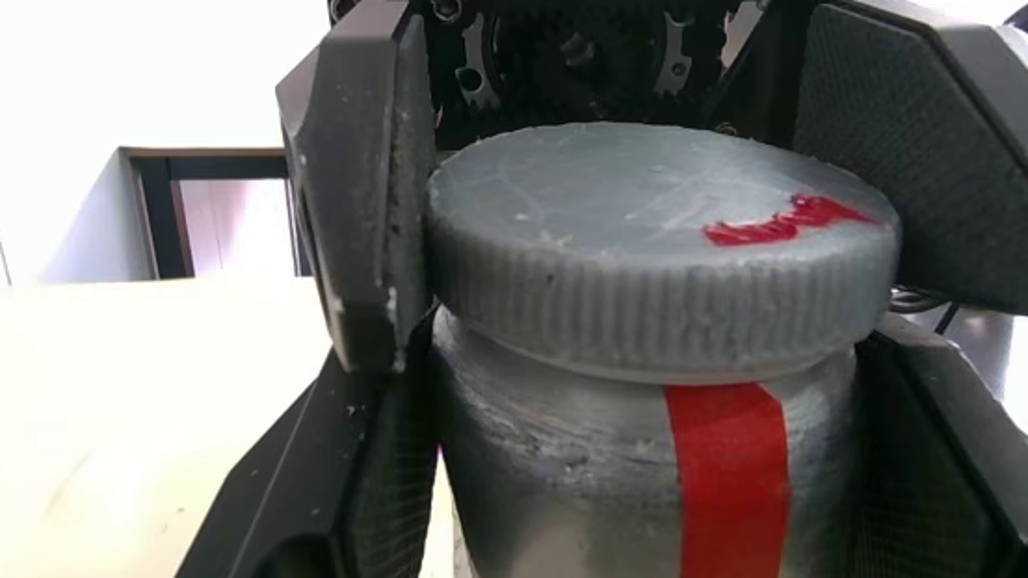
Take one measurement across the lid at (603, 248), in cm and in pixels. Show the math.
Actual span ≈ 4.3 cm
Edges: (428, 232), (893, 275)
Apparent span = √((893 − 428)² + (275 − 232)²) = 467 px
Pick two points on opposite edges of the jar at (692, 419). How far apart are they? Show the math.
Actual span ≈ 4.3 cm
Edges: (437, 419), (859, 419)
Apparent span = 859 − 437 = 422 px
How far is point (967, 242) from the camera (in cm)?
6.6
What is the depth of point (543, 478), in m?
0.067
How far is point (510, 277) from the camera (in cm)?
6.2
